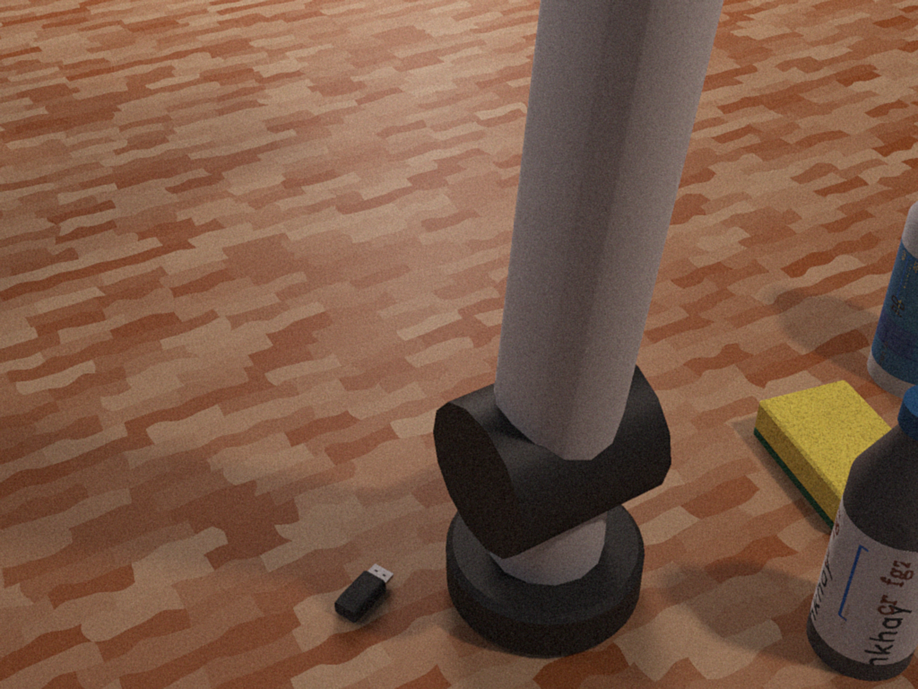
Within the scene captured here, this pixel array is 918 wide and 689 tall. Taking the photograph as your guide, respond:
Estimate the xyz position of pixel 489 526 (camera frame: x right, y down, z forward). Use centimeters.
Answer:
(1.6, 9.6, 59.6)

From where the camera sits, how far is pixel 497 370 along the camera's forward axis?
0.57 meters

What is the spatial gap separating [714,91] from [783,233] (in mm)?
281

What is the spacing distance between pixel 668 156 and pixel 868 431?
36.4 cm

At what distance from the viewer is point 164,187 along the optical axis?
41.30 inches

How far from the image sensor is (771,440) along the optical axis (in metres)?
0.75

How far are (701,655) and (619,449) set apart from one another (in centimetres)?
14.3

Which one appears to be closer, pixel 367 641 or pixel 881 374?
pixel 367 641

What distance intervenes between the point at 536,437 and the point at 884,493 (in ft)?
0.56

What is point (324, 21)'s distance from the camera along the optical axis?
135.5 cm

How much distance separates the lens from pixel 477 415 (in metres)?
0.57

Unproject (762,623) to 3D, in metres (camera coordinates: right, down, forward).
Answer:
(0.175, 0.161, 0.650)

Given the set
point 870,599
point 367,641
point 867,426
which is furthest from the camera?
point 867,426

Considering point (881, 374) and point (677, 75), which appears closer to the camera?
point (677, 75)

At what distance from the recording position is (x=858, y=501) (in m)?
0.56

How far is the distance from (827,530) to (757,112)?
0.58 m

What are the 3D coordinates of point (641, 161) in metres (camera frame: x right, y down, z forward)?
(0.071, -0.072, 0.440)

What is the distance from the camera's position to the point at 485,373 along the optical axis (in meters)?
0.83

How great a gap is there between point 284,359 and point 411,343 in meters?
0.10

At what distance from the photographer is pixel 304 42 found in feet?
4.29

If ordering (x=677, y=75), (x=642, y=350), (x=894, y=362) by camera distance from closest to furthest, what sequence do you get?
(x=677, y=75) < (x=894, y=362) < (x=642, y=350)

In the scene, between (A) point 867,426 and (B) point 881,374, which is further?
(B) point 881,374

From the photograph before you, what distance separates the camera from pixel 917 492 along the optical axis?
540 millimetres
